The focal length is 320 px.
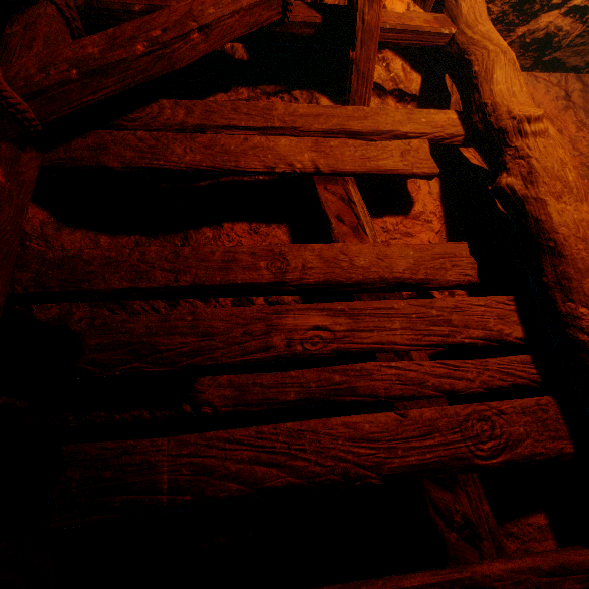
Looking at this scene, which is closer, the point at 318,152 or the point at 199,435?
the point at 199,435

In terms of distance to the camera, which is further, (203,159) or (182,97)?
(182,97)

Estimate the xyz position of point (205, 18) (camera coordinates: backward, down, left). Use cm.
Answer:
(-161, -138, 44)

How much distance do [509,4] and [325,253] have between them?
2868mm

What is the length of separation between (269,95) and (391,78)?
0.88 m

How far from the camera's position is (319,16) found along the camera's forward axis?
1.99m

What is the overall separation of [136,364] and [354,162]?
1.50m

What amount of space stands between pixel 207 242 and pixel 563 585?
83.9 inches

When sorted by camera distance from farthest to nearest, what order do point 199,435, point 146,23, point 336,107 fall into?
point 336,107 → point 146,23 → point 199,435

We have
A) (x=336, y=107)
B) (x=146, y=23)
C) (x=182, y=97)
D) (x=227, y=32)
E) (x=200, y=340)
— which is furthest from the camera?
(x=182, y=97)

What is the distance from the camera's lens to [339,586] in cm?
109

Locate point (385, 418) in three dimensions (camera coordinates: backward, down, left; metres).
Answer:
(-1.29, 0.50, -0.37)

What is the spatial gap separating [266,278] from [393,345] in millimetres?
646

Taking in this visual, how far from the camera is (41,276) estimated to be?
1.36m

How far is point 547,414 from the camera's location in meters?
1.37

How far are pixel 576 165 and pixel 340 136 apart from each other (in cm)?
245

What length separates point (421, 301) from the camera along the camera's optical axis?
152 centimetres

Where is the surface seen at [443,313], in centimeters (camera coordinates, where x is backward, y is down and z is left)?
(-151, 9, -70)

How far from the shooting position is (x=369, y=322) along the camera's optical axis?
4.75 ft

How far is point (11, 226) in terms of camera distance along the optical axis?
1.35m

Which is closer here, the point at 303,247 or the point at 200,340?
the point at 200,340

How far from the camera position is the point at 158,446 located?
46.2 inches

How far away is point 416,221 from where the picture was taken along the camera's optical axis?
202cm
